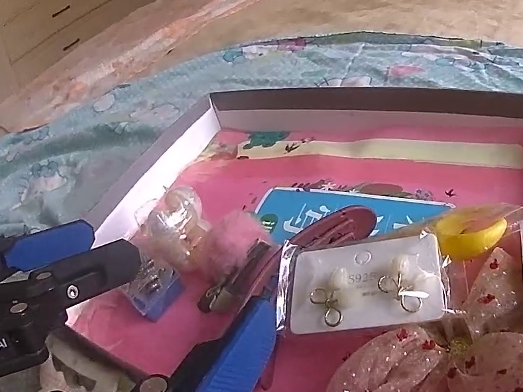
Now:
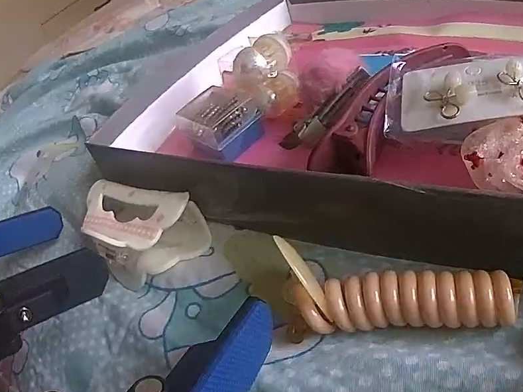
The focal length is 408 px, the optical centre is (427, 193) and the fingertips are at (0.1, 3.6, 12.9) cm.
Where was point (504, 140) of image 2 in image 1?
[373, 374]
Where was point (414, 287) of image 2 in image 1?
out of view
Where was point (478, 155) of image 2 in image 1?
out of view
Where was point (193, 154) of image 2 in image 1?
[121, 321]
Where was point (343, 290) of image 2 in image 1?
out of view
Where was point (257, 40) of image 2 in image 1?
[170, 189]
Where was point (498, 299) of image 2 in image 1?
out of view
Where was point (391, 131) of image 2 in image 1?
[282, 330]
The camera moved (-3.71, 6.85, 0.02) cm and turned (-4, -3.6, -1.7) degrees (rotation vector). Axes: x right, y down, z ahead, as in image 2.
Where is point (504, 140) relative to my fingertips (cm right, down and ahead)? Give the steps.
Same point in image 1: (373, 374)
Lens distortion: noticeable, but triangulation still works here
With the camera's turn undone = (373, 374) rotated by (4, 3.6, 1.7) degrees = (395, 339)
Shift in y = 339 - 140 = 199 px
Pixels from centre = 339 - 193 = 146 px
Depth = (focal length * move down - pixels from centre * move ahead) / shift = (408 * 6.85 - 146 * 0.02) / 199 = (2794.8 - 2.92) / 199 = 2791.88 / 199 = 14.0 cm
Right of the camera = (x - centre x) * depth / focal length = (504 - 427) * 14.0 / 408 = 2.6 cm
Down from the camera = (y - centre y) * depth / focal length = (140 - 193) * 14.0 / 408 = -1.8 cm
Offset = (right, down, depth) - fingertips = (2.6, -1.8, 14.0) - (0.1, 3.6, 12.9) = (2.5, -5.4, 1.1) cm
Between the fingers? no
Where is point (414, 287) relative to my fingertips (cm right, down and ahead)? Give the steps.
Same point in image 1: out of view, so can't triangulate
Estimated depth ≈ 11.5 cm
Right of the camera = (x - centre x) * depth / focal length = (414 - 427) * 11.5 / 408 = -0.4 cm
Down from the camera = (y - centre y) * depth / focal length = (287 - 193) * 11.5 / 408 = 2.6 cm
Offset = (right, down, depth) - fingertips = (-0.4, 2.6, 11.5) - (0.1, 3.6, 12.9) = (-0.5, -1.0, -1.4) cm
Between the fingers? maybe
